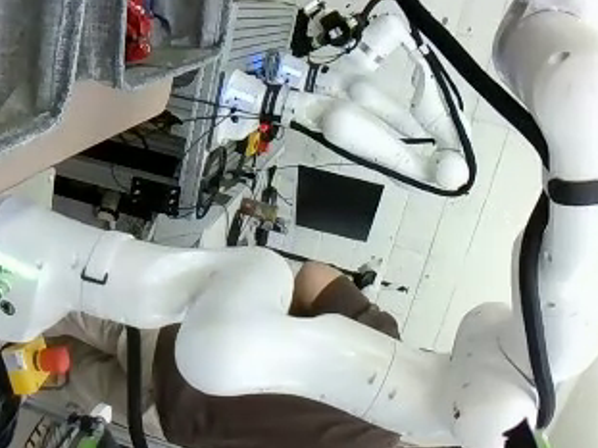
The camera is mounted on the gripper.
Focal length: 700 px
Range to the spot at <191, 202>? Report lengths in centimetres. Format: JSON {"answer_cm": 198.3}
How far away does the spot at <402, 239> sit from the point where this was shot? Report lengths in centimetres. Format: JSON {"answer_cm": 374.2}
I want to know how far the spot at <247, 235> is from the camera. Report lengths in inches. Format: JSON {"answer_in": 100.9}
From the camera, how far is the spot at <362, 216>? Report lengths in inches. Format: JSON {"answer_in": 113.9}
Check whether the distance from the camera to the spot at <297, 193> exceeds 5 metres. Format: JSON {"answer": false}
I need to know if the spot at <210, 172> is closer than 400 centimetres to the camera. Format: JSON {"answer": true}
